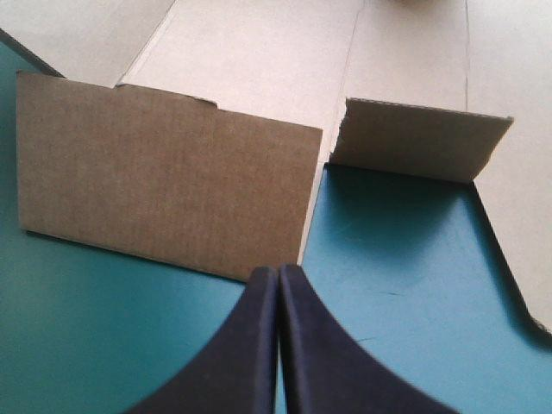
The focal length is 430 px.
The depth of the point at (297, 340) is 8.0 centimeters.
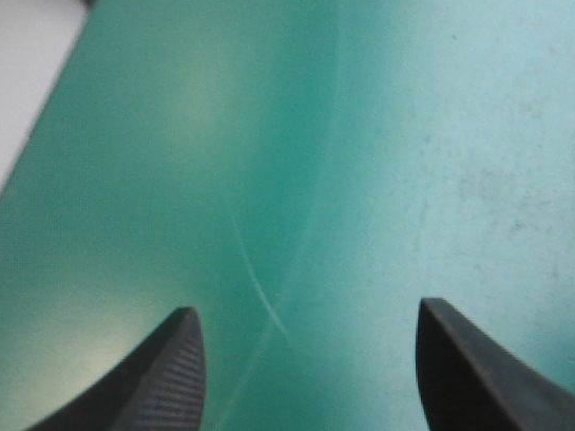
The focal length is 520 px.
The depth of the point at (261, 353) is 30.7 centimeters.
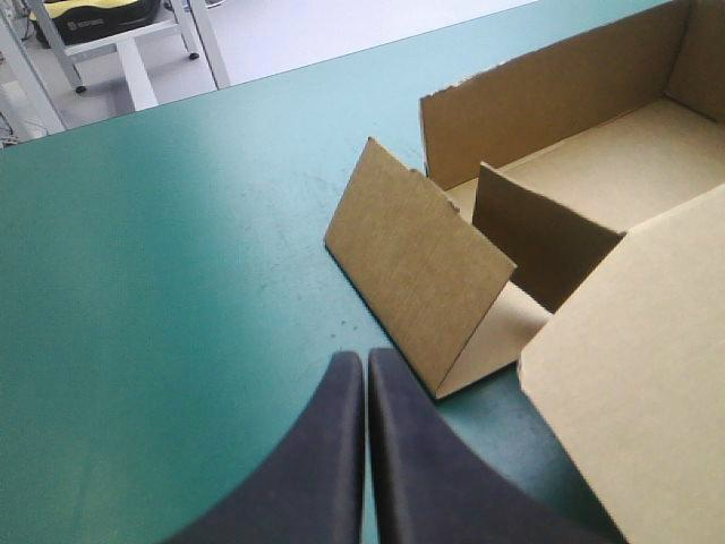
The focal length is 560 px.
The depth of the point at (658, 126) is 52.5 centimeters.
